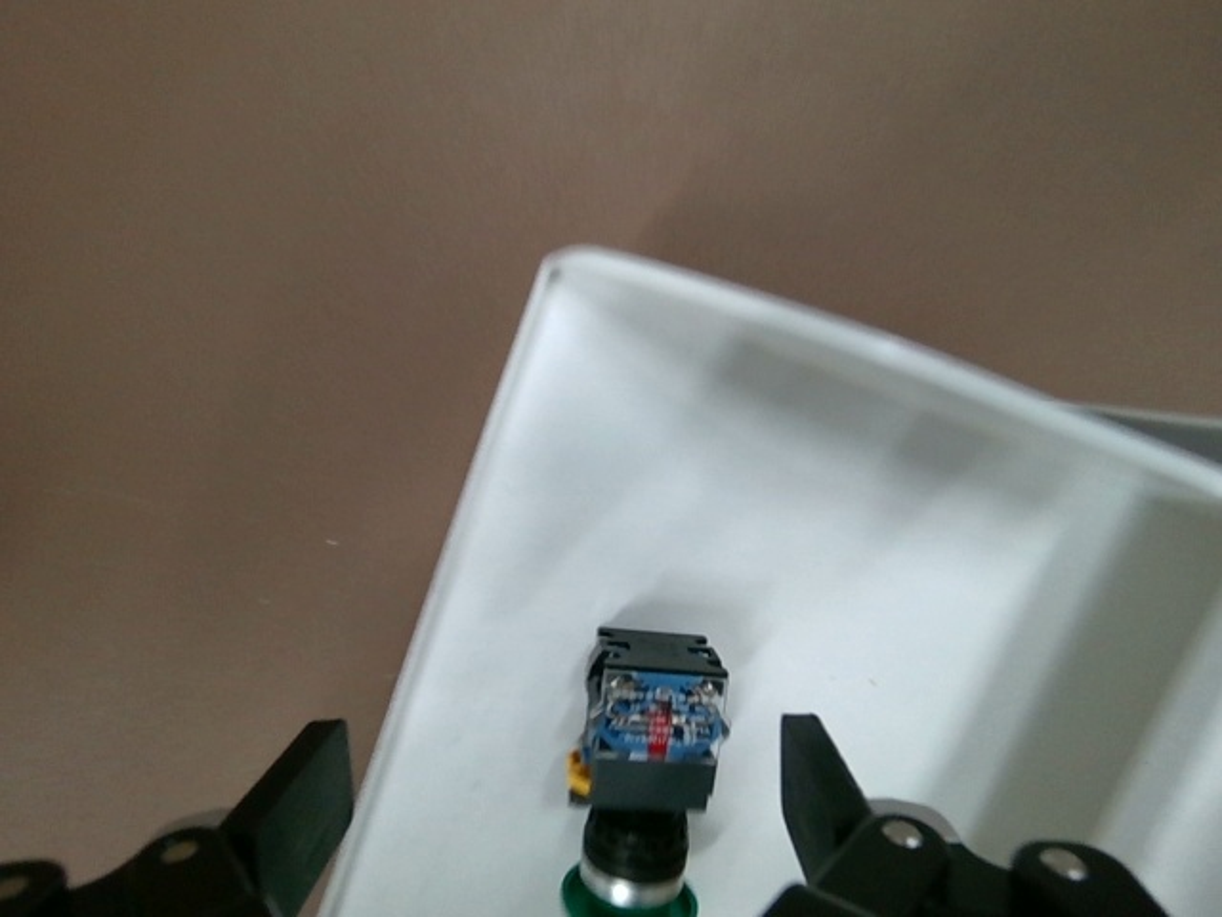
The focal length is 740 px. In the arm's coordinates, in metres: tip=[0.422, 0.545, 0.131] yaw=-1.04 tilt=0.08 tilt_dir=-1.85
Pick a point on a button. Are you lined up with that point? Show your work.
Button: at (652, 757)
Where the gripper would land: (565, 577)
Offset right in the picture ≈ 0.025 m
Offset up in the picture ≈ -0.039 m
Picture right, in the arm's axes = (cos(yaw), sin(yaw)) = (cos(-1.04), sin(-1.04)) = (0.506, -0.862)
Picture up, in the arm's axes = (-sin(yaw), cos(yaw)) = (0.862, 0.506)
Move = offset right * picture right + offset up * picture up = 0.025 * (0.506, -0.862) + (-0.039) * (0.862, 0.506) = (-0.021, -0.041) m
Target = tip + move = (0.422, 0.545) + (-0.021, -0.041) = (0.401, 0.504) m
Distance to move = sqrt((-0.021)^2 + (-0.041)^2) = 0.046 m
Lined up (within 0.02 m)? 0.046 >= 0.02, so no
